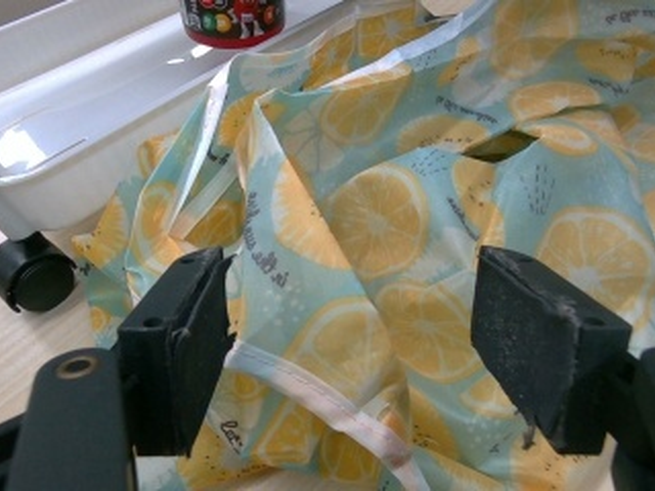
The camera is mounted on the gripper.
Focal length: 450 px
the black caster @ <29, 269> real width	3.9 cm
